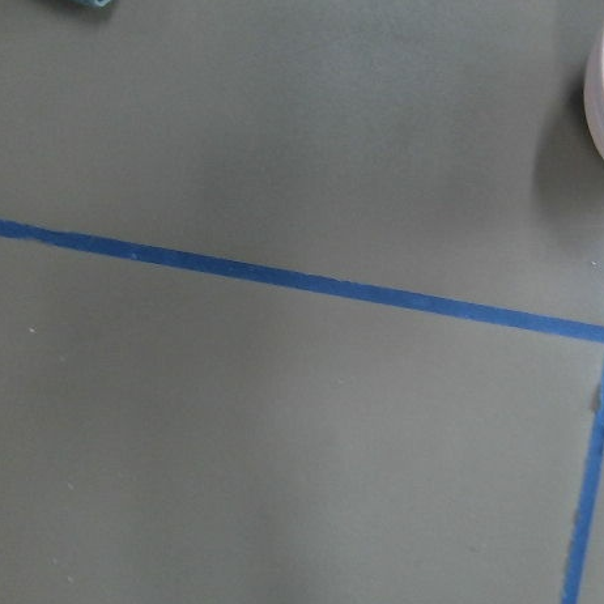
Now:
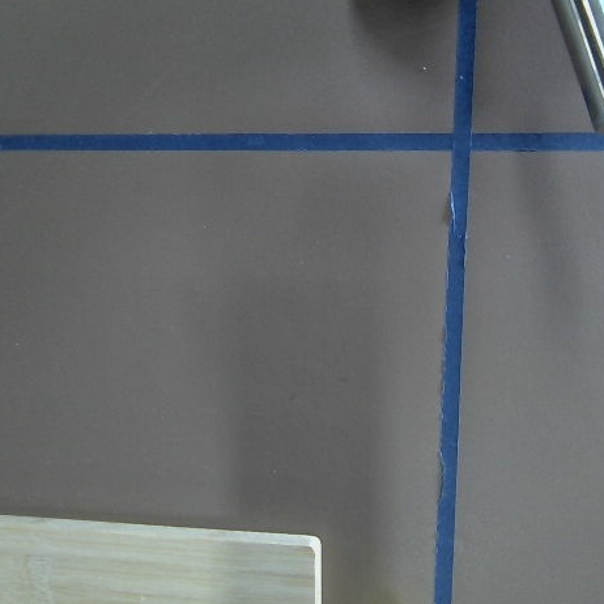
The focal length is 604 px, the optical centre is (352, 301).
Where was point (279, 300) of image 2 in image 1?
[420, 462]
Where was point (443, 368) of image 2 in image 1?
[571, 547]
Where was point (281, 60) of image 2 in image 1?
[457, 227]
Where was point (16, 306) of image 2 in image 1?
[128, 431]
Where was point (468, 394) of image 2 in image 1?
[590, 574]
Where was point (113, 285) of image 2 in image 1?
[245, 424]
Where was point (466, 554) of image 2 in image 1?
out of view
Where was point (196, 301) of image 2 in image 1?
[334, 452]
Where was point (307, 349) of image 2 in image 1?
[443, 515]
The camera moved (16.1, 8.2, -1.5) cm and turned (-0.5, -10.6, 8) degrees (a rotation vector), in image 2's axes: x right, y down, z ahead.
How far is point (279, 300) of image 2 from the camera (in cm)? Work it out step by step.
Same point in image 1: (420, 462)
Lens distortion: small
With the camera's turn undone = (420, 462) rotated by (0.5, 10.6, -8) degrees = (559, 444)
Parallax in x = 559 - 279 = 280 px
Pixels from centre = 559 - 352 = 207 px
Depth = (focal length * move right - pixels from centre * move ahead) / parallax = (604 * 16.1 - 207 * (-1.5)) / 280 = (9724.4 - (-310.5)) / 280 = 10034.9 / 280 = 35.8 cm
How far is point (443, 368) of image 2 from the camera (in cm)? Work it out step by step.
Same point in image 1: (571, 547)
Lens distortion: small
With the camera's turn undone = (571, 547) rotated by (0.5, 10.6, -8) degrees = (743, 520)
Parallax in x = 743 - 443 = 300 px
Pixels from centre = 743 - 352 = 391 px
Depth = (focal length * move right - pixels from centre * move ahead) / parallax = (604 * 16.1 - 391 * (-1.5)) / 300 = (9724.4 - (-586.5)) / 300 = 10310.9 / 300 = 34.4 cm
